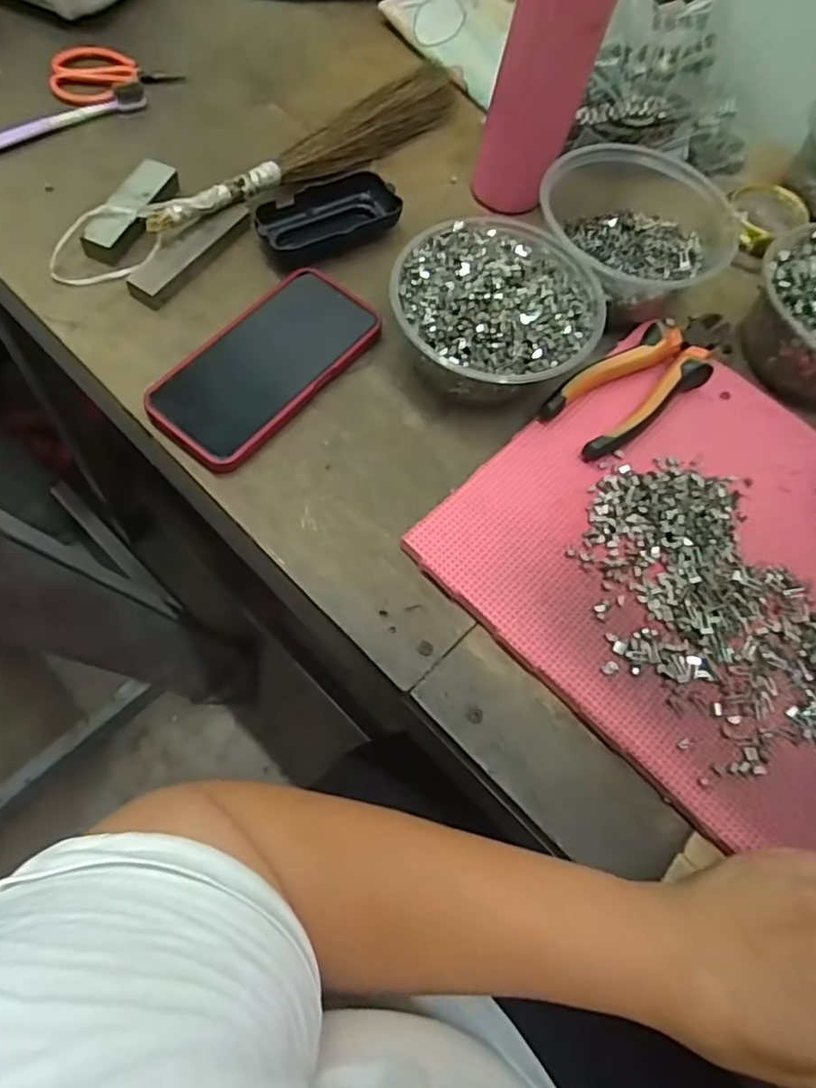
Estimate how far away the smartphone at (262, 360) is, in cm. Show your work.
Opposite edges: (176, 444), (346, 291)
Physical size across the view ≈ 15.7 cm
Size in the image = sqrt((346 - 176)^2 + (444 - 291)^2) = 229 px
Focal length ≈ 630 px
Depth = focal length * physical size / size in the image = 630 * 15.7 / 229 = 43.2 cm
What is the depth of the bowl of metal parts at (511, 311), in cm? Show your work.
Opposite edges: (389, 304), (606, 304)
Physical size across the view ≈ 14.5 cm
Size in the image = 606 - 389 = 217 px
Depth = focal length * physical size / size in the image = 630 * 14.5 / 217 = 42.1 cm
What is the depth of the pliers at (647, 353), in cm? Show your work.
Opposite edges: (580, 451), (728, 337)
Physical size across the view ≈ 12.6 cm
Size in the image = sqrt((728 - 580)^2 + (451 - 337)^2) = 187 px
Depth = focal length * physical size / size in the image = 630 * 12.6 / 187 = 42.4 cm
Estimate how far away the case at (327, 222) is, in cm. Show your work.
Opposite edges: (262, 245), (394, 192)
Physical size across the view ≈ 11.1 cm
Size in the image = sqrt((394 - 262)^2 + (245 - 192)^2) = 142 px
Depth = focal length * physical size / size in the image = 630 * 11.1 / 142 = 49.2 cm
